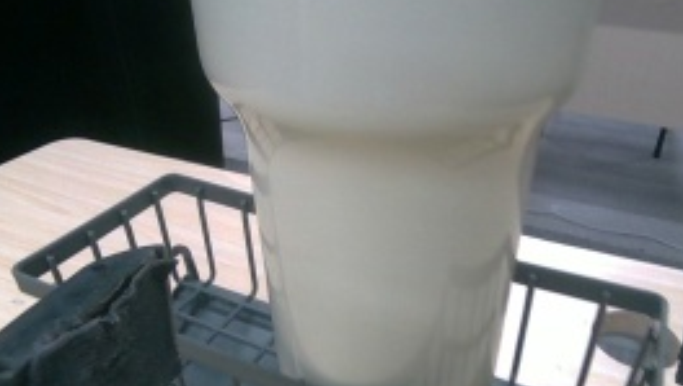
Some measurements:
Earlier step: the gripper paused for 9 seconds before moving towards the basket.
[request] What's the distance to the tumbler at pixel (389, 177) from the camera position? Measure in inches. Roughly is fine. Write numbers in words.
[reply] five inches
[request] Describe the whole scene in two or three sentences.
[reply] A large, pale, smooth object that narrows partway down stands in the middle of the view, in front of or inside a dark wire basket. The basket rests on a light wooden surface, and a dark, worn-looking piece pokes in at the lower left. Behind it are a black area on the left and a grey floor on the right.
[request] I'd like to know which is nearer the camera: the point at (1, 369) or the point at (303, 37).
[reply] the point at (1, 369)
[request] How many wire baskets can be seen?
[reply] There is one wire basket.
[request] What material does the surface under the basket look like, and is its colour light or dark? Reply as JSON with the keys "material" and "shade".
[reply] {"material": "wood", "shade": "light"}
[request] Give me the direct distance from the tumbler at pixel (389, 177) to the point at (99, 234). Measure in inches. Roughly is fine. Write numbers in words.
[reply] seven inches
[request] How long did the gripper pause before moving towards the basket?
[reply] It paused for 9 seconds.
